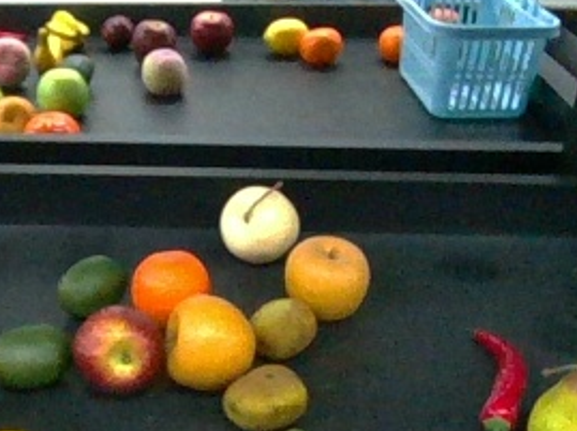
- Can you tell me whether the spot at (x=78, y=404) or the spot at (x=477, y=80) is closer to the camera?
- Should be the spot at (x=78, y=404).
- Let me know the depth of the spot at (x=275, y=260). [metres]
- Looks like 1.0 m.
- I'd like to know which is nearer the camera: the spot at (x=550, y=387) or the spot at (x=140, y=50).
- The spot at (x=550, y=387) is closer to the camera.
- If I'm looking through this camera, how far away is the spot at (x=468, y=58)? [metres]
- Approximately 1.5 m.
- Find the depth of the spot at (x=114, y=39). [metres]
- Somewhere near 1.8 m.
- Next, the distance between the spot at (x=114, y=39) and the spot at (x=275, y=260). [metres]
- I'd say 1.0 m.
